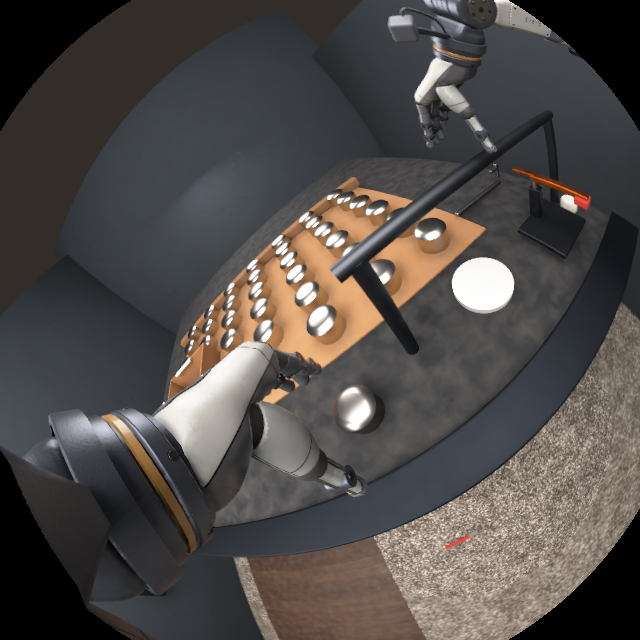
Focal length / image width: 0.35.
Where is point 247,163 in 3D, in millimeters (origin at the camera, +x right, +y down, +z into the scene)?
(-607, -1311, 1488)

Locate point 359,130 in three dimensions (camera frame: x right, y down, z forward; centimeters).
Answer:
(36.8, -176.6, 153.8)

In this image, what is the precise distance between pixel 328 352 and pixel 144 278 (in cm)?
218.2

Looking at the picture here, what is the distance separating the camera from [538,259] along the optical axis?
1.007ft

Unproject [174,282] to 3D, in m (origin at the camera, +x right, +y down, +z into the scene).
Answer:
(-1.443, -0.372, 1.876)

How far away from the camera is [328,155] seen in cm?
163.9

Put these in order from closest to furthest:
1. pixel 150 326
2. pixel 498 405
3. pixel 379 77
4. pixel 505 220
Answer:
pixel 498 405, pixel 505 220, pixel 379 77, pixel 150 326

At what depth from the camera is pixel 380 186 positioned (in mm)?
863

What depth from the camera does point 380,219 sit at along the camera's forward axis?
2.151 feet

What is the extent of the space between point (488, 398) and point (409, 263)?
14.51 inches

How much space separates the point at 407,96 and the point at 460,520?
2.333m

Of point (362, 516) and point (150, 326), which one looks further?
point (150, 326)

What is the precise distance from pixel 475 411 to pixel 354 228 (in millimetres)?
695

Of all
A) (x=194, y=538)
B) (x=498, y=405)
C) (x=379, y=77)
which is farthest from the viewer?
(x=379, y=77)

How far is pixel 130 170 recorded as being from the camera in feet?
3.610

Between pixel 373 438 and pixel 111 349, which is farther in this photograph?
pixel 111 349

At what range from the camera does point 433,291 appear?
0.451 m

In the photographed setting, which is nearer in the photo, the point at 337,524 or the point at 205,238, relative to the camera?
the point at 337,524

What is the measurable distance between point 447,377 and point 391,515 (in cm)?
25.6

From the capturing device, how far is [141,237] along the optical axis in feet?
4.902

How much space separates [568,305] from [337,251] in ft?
2.102

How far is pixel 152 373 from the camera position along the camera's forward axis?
1605 mm

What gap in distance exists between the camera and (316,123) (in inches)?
55.79
